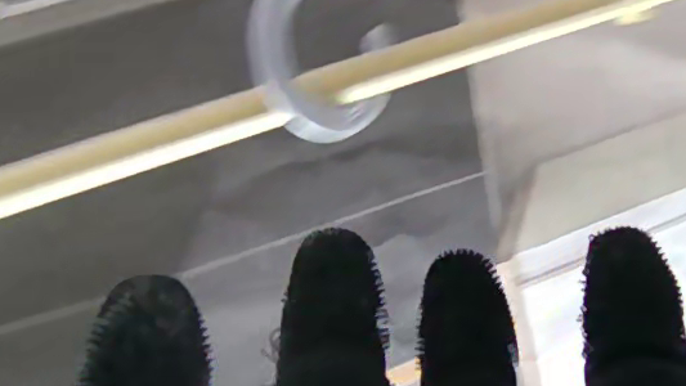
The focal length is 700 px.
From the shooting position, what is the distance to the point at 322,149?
50.4cm

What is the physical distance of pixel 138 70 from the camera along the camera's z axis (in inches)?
19.09

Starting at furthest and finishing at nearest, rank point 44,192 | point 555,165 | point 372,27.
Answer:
point 555,165 → point 372,27 → point 44,192

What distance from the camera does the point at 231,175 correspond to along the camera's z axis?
0.507m

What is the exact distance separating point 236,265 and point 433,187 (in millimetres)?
150

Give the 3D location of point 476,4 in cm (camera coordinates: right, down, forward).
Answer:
(9.3, -13.0, 47.9)

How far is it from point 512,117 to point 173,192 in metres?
0.241

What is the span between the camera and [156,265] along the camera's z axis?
0.526 m

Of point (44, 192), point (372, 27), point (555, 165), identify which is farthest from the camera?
point (555, 165)

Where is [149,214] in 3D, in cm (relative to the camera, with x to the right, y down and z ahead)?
(-12.4, 1.5, 51.4)

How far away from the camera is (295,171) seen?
1.667 feet

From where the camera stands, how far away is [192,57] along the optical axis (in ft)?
1.583

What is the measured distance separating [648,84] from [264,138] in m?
0.289

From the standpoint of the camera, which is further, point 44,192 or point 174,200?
point 174,200

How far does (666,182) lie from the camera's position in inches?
21.44

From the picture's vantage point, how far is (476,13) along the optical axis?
481 millimetres

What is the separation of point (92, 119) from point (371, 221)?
191mm

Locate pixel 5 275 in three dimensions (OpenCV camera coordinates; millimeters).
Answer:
(-215, 56, 526)

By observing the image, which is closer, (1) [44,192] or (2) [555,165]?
(1) [44,192]

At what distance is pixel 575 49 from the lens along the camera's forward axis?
0.497m

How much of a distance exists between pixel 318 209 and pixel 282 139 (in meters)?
0.056
